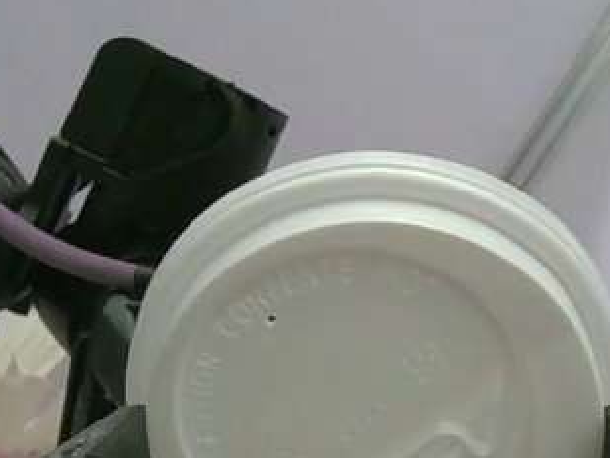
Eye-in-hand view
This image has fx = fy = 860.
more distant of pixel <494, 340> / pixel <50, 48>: Pixel <50, 48>.
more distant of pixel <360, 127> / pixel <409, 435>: Pixel <360, 127>.
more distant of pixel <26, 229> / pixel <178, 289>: Pixel <26, 229>.
